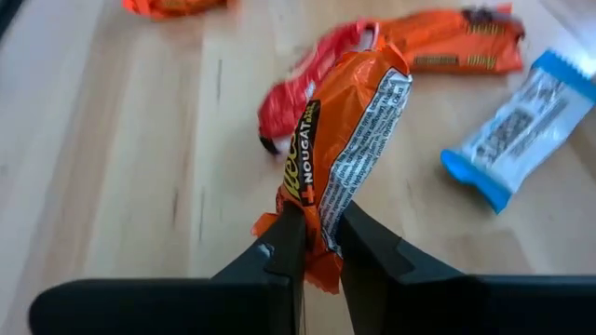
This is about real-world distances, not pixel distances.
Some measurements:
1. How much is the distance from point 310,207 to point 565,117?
~12.4 cm.
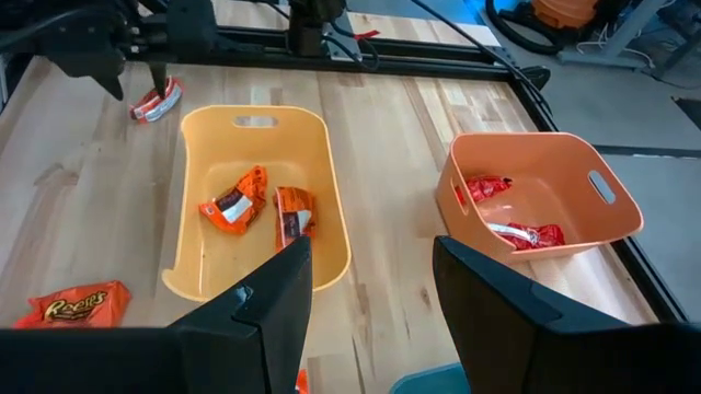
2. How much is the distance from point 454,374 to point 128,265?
~29.8 cm.
